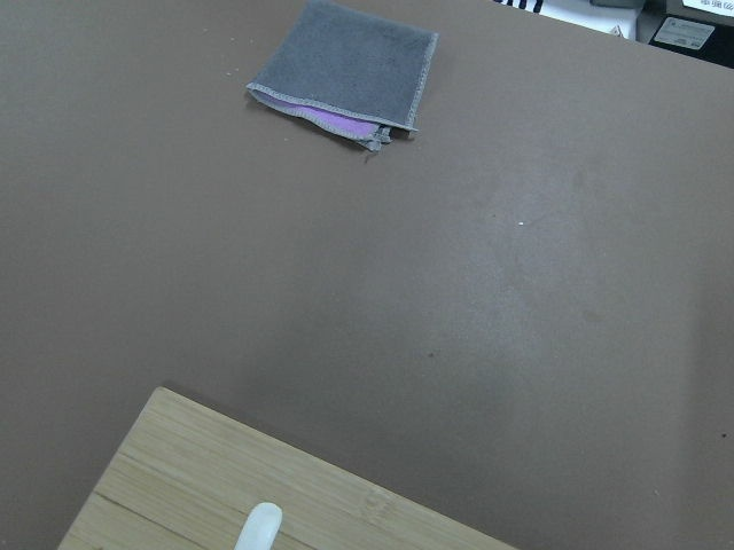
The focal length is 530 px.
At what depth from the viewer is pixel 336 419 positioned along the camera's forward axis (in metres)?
0.323

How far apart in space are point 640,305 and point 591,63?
0.741ft

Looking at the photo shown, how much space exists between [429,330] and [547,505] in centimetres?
12.4

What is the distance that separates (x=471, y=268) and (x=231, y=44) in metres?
0.285

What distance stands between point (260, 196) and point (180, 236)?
0.064 m

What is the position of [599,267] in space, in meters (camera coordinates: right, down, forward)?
(0.163, -0.004, 0.374)

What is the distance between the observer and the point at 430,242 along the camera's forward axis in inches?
14.91

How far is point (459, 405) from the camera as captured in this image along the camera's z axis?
329 millimetres

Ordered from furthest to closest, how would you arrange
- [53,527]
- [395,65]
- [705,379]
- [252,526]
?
[395,65]
[705,379]
[53,527]
[252,526]

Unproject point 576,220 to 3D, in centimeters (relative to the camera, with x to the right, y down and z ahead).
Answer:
(15.3, -3.9, 39.1)

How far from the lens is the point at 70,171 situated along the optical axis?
0.394m

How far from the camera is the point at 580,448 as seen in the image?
32.1 centimetres

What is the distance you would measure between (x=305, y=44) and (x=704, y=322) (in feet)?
1.212

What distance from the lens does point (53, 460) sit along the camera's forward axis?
307 millimetres

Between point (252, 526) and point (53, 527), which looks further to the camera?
point (53, 527)

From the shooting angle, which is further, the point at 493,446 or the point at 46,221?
the point at 46,221

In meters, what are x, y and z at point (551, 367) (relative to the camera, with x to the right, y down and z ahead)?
(0.118, 0.061, 0.342)

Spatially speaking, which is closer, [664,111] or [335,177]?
[335,177]

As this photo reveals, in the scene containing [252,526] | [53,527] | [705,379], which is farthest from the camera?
[705,379]

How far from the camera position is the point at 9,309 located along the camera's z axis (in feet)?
1.136

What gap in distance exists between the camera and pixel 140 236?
373 millimetres

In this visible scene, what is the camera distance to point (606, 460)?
318mm

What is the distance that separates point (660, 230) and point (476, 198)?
136mm
